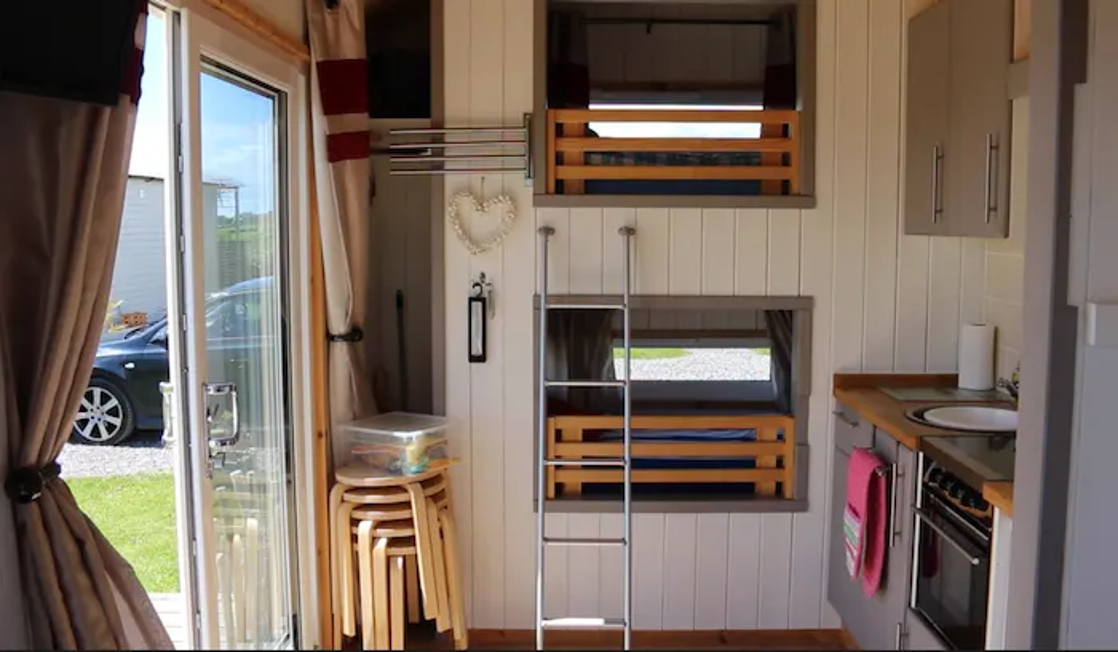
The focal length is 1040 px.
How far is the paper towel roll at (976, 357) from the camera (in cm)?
374.0
